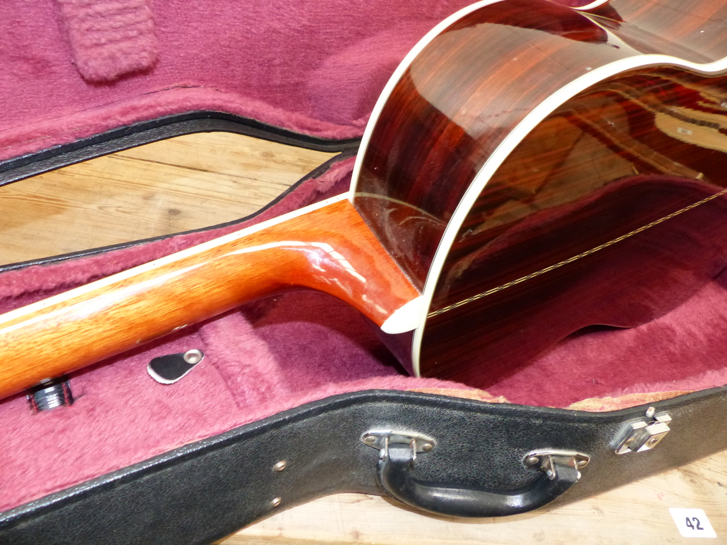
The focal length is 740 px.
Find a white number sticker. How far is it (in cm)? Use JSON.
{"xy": [692, 522], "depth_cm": 58.0}
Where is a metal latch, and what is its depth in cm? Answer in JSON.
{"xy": [642, 433], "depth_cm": 51.9}
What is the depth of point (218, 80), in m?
0.61
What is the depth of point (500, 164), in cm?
46.5
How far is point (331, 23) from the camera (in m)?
0.62
